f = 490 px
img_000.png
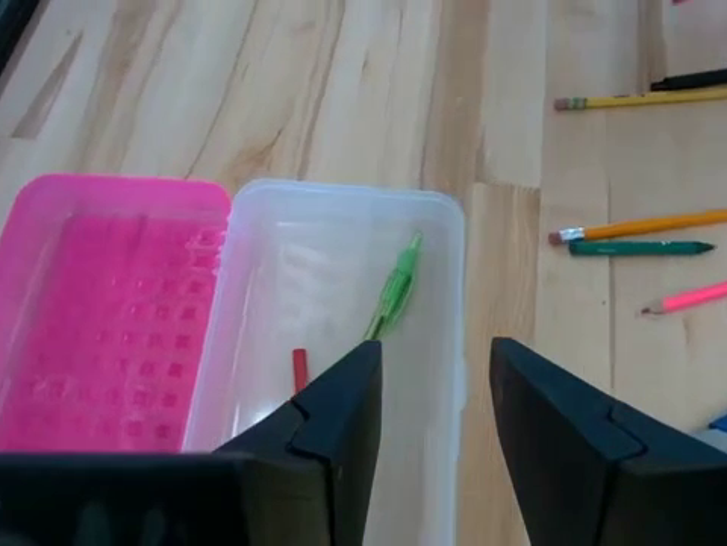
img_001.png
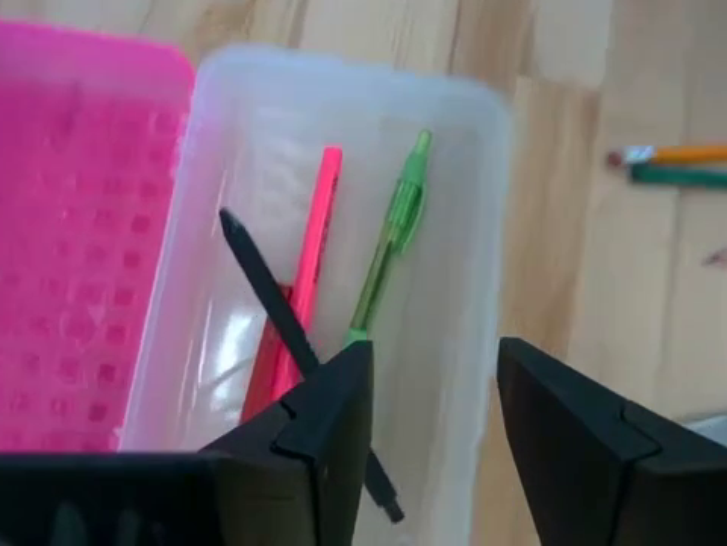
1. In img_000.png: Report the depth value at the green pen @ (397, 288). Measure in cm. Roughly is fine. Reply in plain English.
The camera is 29 cm from the green pen @ (397, 288).
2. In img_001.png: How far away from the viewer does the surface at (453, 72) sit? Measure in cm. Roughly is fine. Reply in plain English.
The depth is 25 cm.
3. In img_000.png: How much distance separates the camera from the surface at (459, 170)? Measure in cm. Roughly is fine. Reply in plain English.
Around 32 cm.
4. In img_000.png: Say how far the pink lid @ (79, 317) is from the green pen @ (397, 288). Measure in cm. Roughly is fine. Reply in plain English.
~19 cm
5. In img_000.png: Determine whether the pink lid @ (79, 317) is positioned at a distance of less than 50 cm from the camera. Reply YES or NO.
YES
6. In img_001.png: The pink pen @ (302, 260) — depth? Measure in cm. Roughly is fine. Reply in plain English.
The depth is 22 cm.
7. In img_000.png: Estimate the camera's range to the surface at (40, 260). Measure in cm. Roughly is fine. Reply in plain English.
It's 32 cm away.
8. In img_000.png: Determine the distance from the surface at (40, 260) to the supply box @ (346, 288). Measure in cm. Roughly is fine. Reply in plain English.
I'd say 19 cm.
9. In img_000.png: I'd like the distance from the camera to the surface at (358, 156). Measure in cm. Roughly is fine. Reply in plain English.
It's roughly 33 cm from the lens.
